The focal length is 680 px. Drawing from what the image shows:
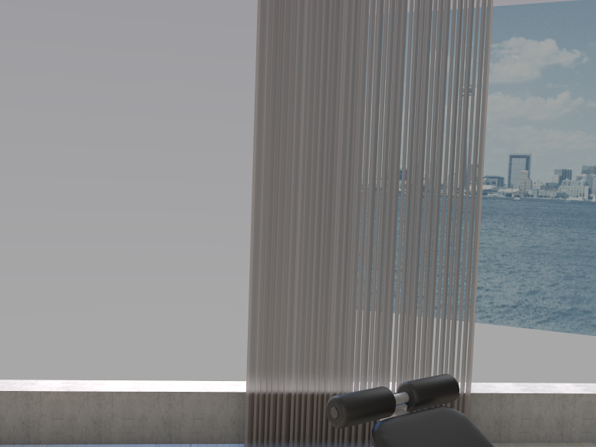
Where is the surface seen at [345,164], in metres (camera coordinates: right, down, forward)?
(0.23, -0.28, 3.26)

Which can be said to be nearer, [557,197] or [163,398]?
[163,398]

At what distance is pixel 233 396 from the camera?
3310 mm

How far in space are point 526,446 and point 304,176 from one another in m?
1.77

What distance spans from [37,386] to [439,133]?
2292 mm

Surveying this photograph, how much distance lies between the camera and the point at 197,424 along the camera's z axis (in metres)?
3.30

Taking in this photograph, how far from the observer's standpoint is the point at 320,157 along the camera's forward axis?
3.21m

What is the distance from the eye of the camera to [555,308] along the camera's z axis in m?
30.7

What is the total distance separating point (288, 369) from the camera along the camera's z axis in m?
3.25

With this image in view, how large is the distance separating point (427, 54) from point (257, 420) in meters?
1.93

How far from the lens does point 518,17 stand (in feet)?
101

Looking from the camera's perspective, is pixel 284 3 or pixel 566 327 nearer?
pixel 284 3

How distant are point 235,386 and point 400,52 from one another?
1.81m

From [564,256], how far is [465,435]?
30.9 m

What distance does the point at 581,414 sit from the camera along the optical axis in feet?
11.4

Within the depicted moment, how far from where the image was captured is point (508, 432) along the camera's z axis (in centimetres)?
345

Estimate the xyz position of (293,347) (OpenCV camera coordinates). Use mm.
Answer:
(-22, 595, 3243)

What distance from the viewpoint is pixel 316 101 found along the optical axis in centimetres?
320

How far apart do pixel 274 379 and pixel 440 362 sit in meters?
0.82

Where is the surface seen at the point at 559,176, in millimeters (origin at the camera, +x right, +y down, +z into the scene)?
(11713, -2091, 30446)

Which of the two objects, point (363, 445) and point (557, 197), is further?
point (557, 197)
